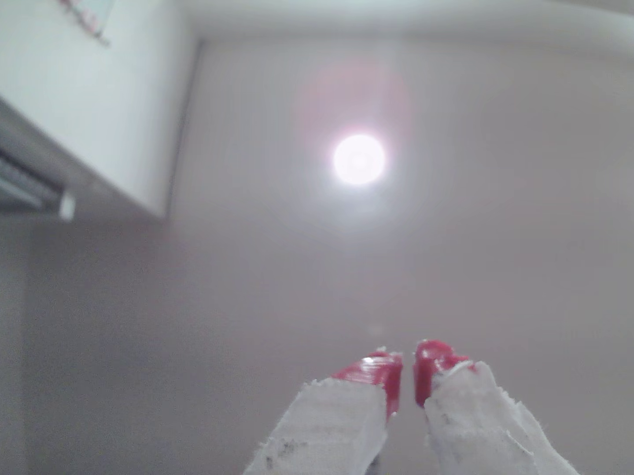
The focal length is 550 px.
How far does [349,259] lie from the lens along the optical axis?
0.79 meters

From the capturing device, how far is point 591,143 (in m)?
0.78

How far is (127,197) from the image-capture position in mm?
656

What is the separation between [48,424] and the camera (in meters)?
0.81

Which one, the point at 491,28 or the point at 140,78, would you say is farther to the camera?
the point at 491,28

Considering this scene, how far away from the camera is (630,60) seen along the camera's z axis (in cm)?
79.9

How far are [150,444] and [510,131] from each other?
0.76 m

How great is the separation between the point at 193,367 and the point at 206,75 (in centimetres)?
48.3

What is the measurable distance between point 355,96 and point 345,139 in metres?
0.07

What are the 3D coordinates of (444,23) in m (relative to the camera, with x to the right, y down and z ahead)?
(0.200, -0.353, 0.808)

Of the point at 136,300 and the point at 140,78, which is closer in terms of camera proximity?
the point at 140,78

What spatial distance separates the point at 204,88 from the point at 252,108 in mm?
102

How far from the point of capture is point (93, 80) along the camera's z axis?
0.53 meters

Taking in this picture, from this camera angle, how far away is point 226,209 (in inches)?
32.57

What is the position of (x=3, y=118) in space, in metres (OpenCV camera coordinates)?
(-0.303, -0.114, 0.410)

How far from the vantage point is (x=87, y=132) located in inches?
21.01

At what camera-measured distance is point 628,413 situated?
2.267 feet

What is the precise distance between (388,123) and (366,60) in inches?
4.76

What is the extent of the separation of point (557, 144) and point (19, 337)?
1003 millimetres

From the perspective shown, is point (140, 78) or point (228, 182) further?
point (228, 182)

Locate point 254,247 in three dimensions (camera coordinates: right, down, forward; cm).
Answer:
(-9.4, 1.5, 81.1)
